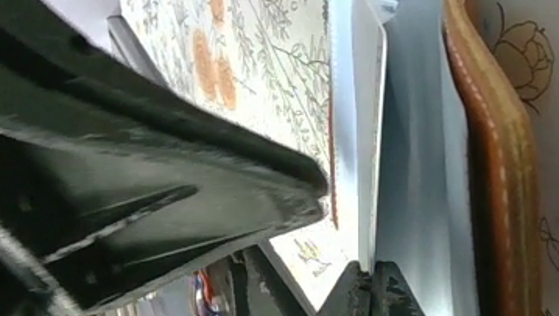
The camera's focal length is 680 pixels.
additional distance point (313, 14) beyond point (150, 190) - 34 millimetres
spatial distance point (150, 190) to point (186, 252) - 23 millimetres
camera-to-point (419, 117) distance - 145 millimetres
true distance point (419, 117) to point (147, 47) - 414 millimetres
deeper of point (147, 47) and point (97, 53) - Point (147, 47)
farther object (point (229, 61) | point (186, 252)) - Point (229, 61)
